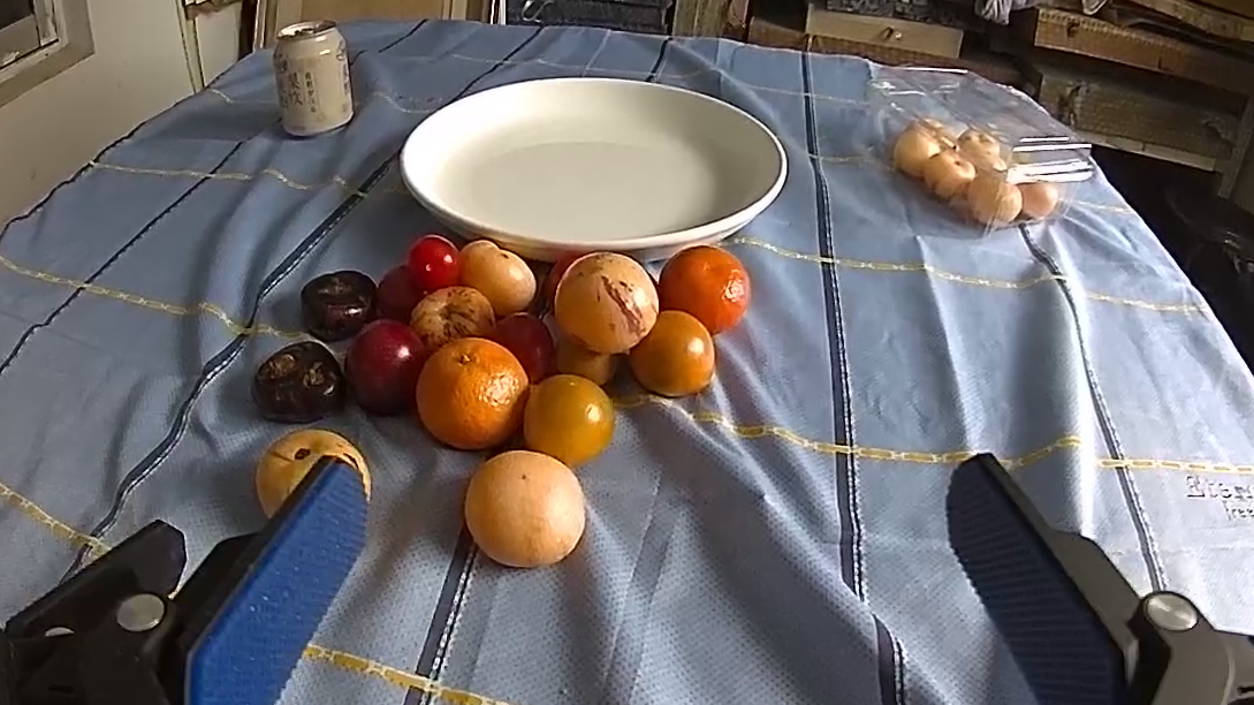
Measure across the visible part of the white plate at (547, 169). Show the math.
Actual size ≈ 25.1 cm
Opposite edges: (402, 166), (784, 170)
Size in the image = sqrt((784 - 402)^2 + (170 - 166)^2) = 382 px
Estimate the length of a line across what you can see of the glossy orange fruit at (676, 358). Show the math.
Actual size ≈ 3.7 cm
Opposite edges: (651, 390), (703, 325)
Size in the image = sqrt((703 - 651)^2 + (390 - 325)^2) = 83 px
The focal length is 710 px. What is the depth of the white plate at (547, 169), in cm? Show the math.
Distance = focal length * actual size / size in the image = 710 * 25.1 / 382 = 46.7 cm
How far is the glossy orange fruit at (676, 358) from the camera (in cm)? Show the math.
Distance = focal length * actual size / size in the image = 710 * 3.7 / 83 = 31.7 cm
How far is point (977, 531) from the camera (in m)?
0.10
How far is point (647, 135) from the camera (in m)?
0.55
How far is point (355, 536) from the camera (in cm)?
10.5
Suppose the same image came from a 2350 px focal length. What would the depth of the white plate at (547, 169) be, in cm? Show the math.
Distance = focal length * actual size / size in the image = 2350 * 25.1 / 382 = 154.4 cm
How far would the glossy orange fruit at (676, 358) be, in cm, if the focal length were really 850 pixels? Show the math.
Distance = focal length * actual size / size in the image = 850 * 3.7 / 83 = 37.9 cm
